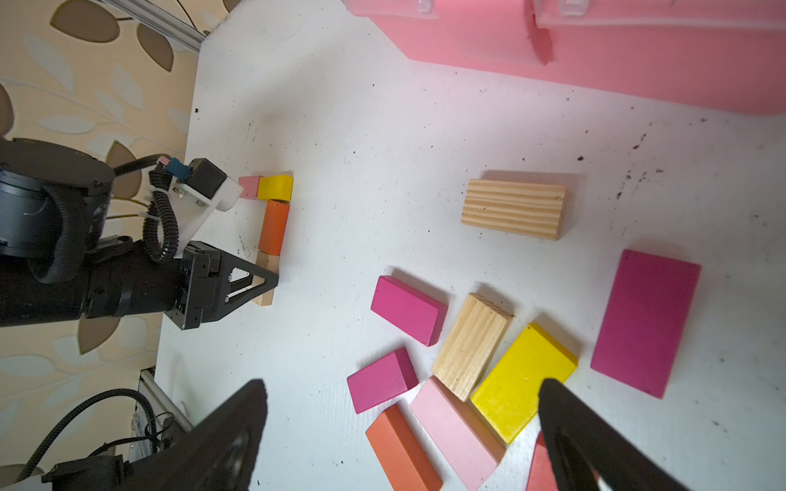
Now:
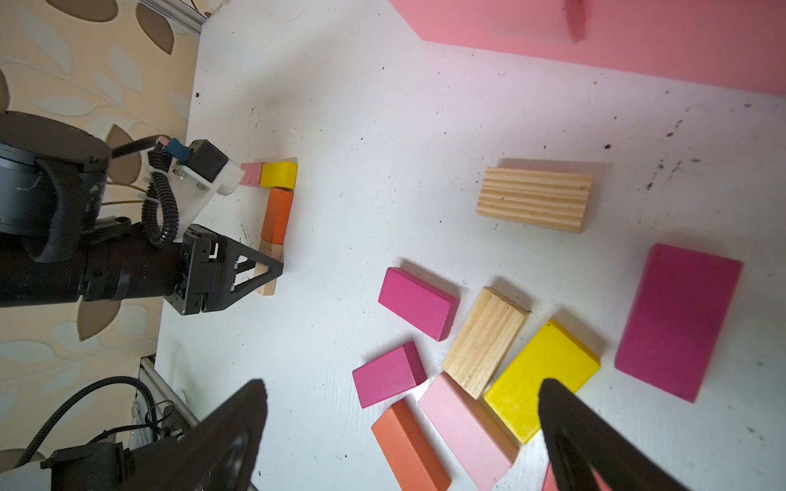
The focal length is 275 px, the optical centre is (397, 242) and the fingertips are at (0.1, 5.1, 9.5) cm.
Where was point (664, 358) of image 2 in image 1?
[634, 357]
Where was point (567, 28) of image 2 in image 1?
[534, 53]
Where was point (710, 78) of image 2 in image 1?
[669, 96]
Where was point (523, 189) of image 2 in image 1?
[504, 200]
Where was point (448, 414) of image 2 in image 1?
[438, 417]
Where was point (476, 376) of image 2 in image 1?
[463, 379]
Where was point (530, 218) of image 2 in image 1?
[511, 227]
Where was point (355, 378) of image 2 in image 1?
[350, 385]
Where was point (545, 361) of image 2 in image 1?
[526, 363]
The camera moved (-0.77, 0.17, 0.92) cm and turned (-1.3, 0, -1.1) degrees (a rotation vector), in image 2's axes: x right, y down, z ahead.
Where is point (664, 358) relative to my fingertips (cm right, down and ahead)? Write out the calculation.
Match in image 1: (634, 357)
Lens distortion: small
Without the rotation = (634, 357) rotated by (1.3, 0, 1.1) degrees = (630, 354)
Shift in x = 630 - 664 = -34 px
Pixels from centre = 630 - 397 = 233 px
Depth = (focal length · move right - pixels from centre · move ahead) / shift = (275 · (-0.77) - 233 · 0.92) / (-34) = (-211.75 - 214.36) / (-34) = -426.11 / (-34) = 12.5 cm
Right of the camera ≈ 12.2 cm
Down from the camera ≈ 5.0 cm
Offset = (right, down, depth) - fingertips = (12.2, 5.0, 12.5) - (0.1, 5.1, 9.5) = (12.1, -0.1, 3.0) cm
Would the fingertips close on that exact spot? no
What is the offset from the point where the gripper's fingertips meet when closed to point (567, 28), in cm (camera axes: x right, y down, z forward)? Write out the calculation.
Match in image 1: (534, 53)
Lens distortion: small
Without the rotation = (534, 53) rotated by (1.3, 0, 1.1) degrees = (540, 46)
Shift in x = 540 - 567 = -27 px
Pixels from centre = 540 - 397 = 143 px
Depth = (focal length · move right - pixels from centre · move ahead) / shift = (275 · (-0.77) - 143 · 0.92) / (-27) = (-211.75 - 131.56) / (-27) = -343.31 / (-27) = 12.7 cm
Right of the camera ≈ 7.9 cm
Down from the camera ≈ -9.2 cm
Offset = (right, down, depth) - fingertips = (7.9, -9.2, 12.7) - (0.1, 5.1, 9.5) = (7.8, -14.3, 3.2) cm
Would the fingertips close on that exact spot? no
